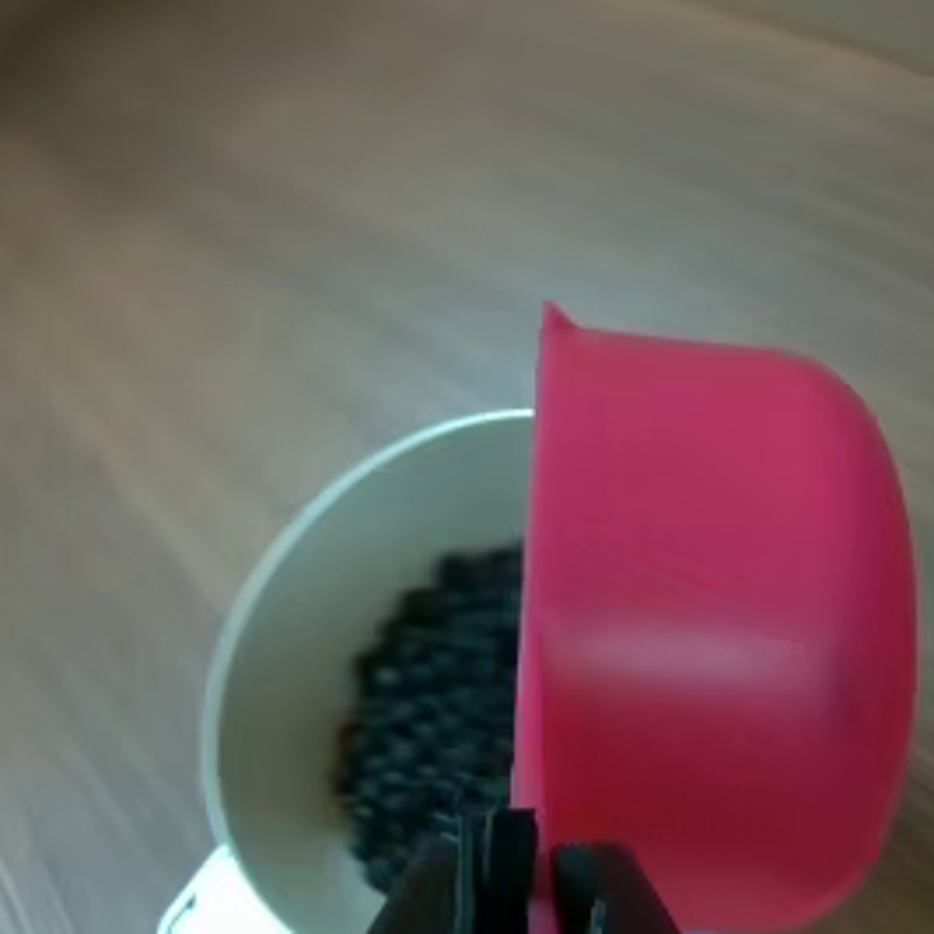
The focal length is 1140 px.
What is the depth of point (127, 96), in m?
0.757
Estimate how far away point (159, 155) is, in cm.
70.4
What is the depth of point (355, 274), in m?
0.575
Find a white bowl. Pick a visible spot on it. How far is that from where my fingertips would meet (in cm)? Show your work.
Where the fingertips would meet: pixel (527, 897), depth ≈ 9.5 cm
White bowl: pixel (428, 501), depth ≈ 37.7 cm
Ahead = object depth - fingertip depth = 37.7 - 9.5 = 28.2 cm
Right of the fingertips ≈ -3.3 cm
Down from the fingertips ≈ -2.8 cm
Straight-line distance = sqrt(ahead^2 + right^2 + down^2) = sqrt(28.2^2 + (-3.3)^2 + (-2.8)^2) = 28.5 cm
